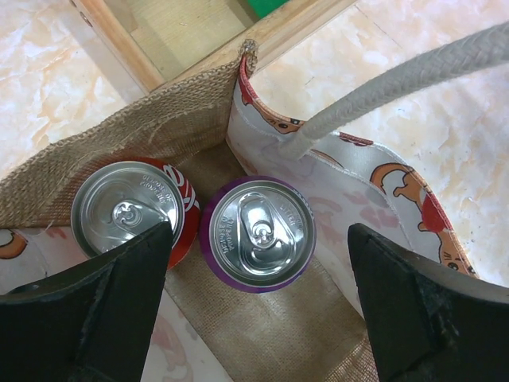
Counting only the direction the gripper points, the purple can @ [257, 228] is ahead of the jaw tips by 6 millimetres.
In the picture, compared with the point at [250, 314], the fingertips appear higher.
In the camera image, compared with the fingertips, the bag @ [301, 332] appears lower.
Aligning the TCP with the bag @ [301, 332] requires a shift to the right.
